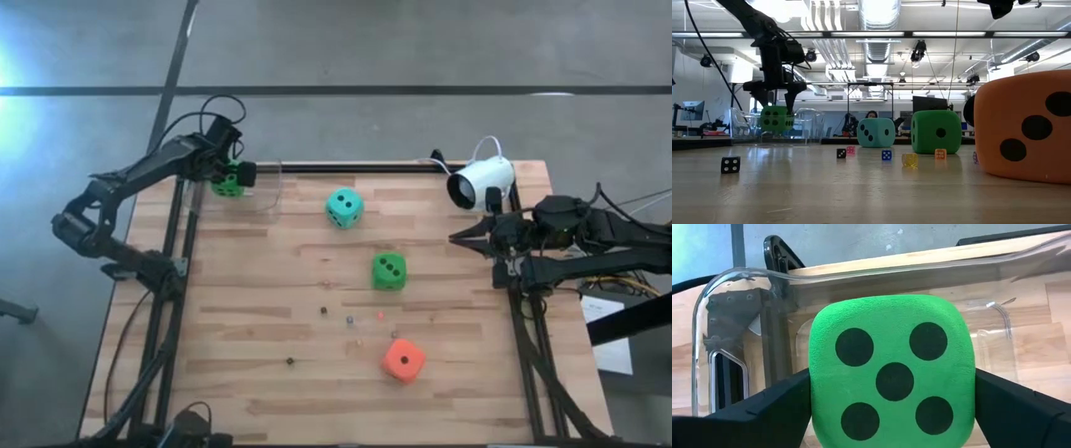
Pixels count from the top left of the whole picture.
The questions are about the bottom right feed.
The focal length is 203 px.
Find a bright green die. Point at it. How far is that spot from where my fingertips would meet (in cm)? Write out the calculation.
Where the fingertips would meet: pixel (892, 373), depth ≈ 11.0 cm
Bright green die: pixel (891, 371), depth ≈ 8.6 cm
Forward = object depth - fingertip depth = 8.6 - 11.0 = -2.4 cm
Right of the fingertips ≈ -0.2 cm
Down from the fingertips ≈ -0.5 cm
Total distance = √(forward² + right² + down²) = √((-2.4)² + (-0.2)² + (-0.5)²) = 2.5 cm
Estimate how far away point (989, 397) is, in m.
0.084
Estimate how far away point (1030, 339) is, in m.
0.206
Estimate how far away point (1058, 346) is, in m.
0.204
